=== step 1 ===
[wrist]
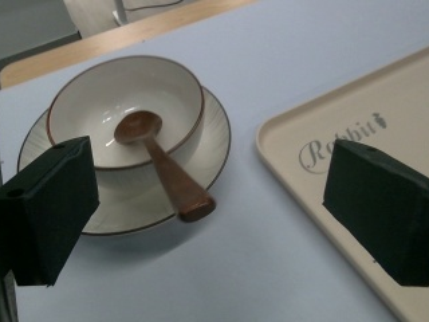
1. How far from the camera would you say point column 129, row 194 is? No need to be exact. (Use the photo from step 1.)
Around 9 inches
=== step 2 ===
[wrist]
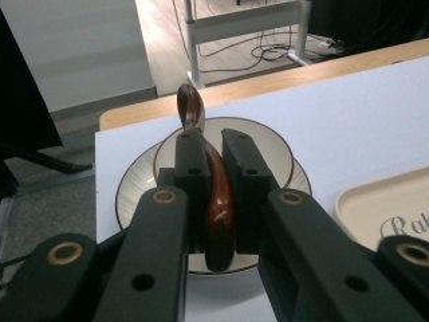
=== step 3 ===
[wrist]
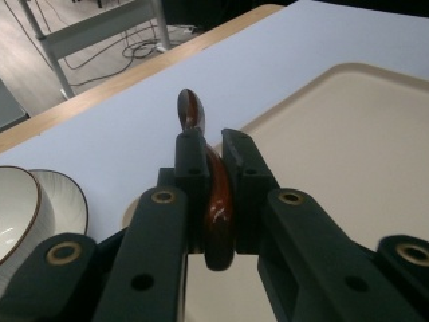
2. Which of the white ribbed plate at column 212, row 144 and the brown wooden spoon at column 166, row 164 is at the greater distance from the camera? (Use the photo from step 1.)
The white ribbed plate
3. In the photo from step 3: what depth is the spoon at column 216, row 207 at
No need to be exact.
Around 3 inches
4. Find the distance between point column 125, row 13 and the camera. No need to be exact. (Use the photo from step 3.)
Around 70 inches
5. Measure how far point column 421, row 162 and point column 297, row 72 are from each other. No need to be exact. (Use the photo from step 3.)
Around 8 inches
